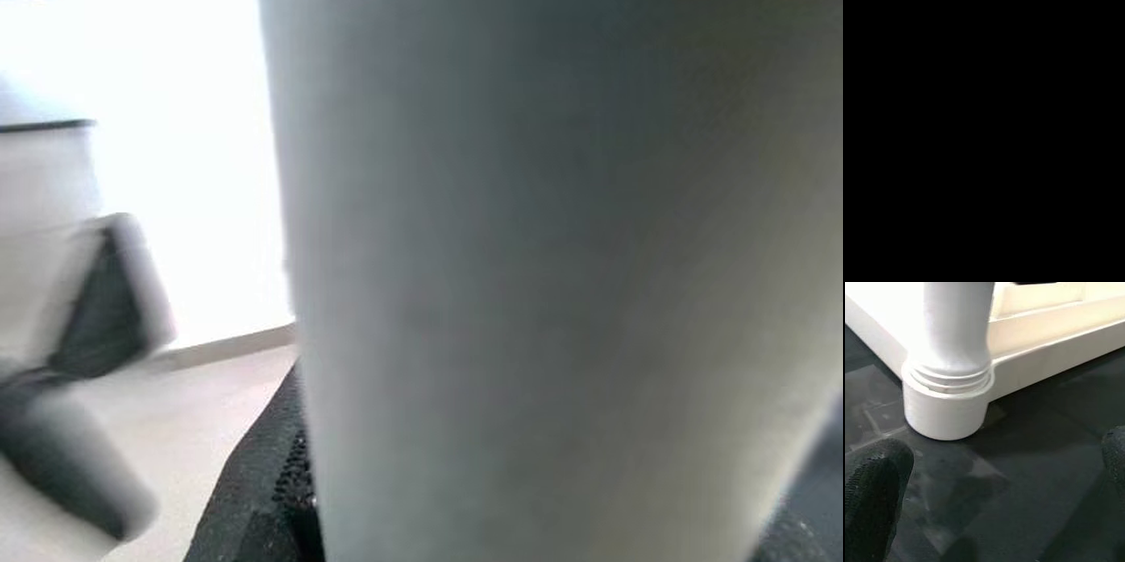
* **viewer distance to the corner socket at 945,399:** 17.4cm
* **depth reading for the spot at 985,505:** 16.6cm
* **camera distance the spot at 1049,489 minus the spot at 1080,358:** -9.9cm
